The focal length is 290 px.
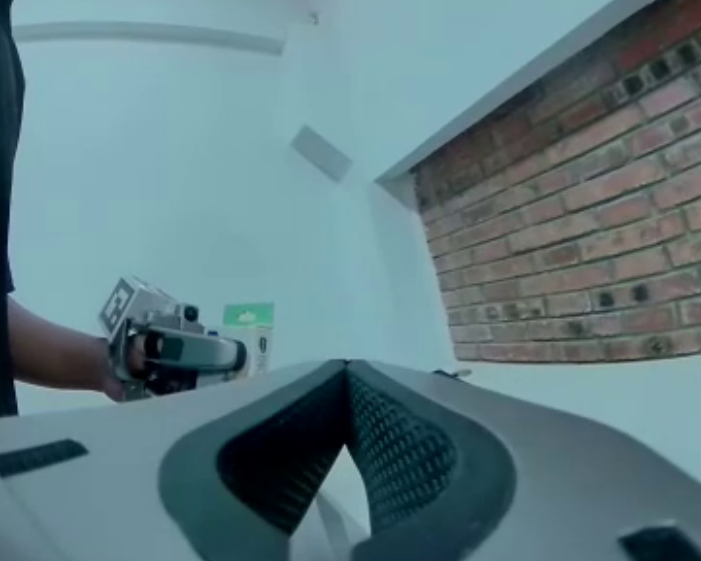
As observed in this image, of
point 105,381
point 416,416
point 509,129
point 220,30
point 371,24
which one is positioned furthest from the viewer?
point 220,30

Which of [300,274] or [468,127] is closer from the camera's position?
[468,127]

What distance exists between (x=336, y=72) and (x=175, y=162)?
0.704m

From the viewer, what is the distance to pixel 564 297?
62.9cm

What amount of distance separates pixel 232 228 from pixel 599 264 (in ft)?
3.324

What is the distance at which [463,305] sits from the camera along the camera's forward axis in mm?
921

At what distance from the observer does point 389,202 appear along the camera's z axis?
3.218ft

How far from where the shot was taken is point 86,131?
0.693m

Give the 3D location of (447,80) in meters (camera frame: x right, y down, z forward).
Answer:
(0.252, -0.503, 0.615)

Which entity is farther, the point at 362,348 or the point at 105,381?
the point at 362,348

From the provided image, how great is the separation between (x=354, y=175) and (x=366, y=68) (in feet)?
1.303

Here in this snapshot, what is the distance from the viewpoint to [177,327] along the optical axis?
11.65 inches

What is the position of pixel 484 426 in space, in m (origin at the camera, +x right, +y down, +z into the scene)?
(0.034, 0.038, 0.070)

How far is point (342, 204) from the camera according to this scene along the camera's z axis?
1061 millimetres

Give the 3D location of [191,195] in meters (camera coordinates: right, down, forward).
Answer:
(-0.516, -0.260, 0.848)

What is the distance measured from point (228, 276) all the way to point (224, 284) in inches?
1.05

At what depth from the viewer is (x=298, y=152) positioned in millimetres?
1030

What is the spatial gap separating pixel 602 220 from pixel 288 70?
1198mm

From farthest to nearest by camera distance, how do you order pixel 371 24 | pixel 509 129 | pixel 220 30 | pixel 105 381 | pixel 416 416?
pixel 220 30 → pixel 371 24 → pixel 509 129 → pixel 105 381 → pixel 416 416

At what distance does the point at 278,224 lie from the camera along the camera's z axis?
968mm

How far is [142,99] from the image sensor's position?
0.788m

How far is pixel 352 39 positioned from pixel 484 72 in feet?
2.158

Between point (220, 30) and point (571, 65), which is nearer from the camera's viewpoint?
point (571, 65)
